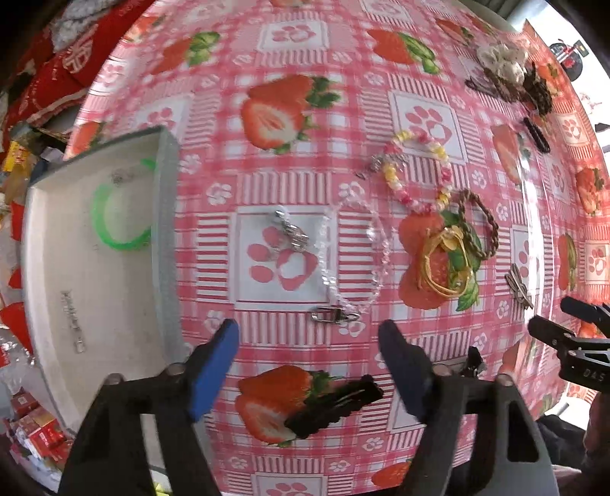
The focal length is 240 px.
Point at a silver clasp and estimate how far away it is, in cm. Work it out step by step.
Location: (318, 314)
Opposite edges: (310, 314), (359, 314)
Apparent span = 359 - 310 = 49 px
Real span ≈ 3.6 cm
Distance from the camera = focal length × real span / apparent span = 240 × 3.6 / 49 = 17.6 cm
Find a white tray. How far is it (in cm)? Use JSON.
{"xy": [124, 293], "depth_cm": 15.0}
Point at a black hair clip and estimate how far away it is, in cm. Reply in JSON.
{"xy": [323, 410], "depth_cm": 15.8}
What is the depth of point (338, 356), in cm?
16.3
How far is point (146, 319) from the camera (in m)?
0.15
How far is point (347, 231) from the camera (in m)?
0.16
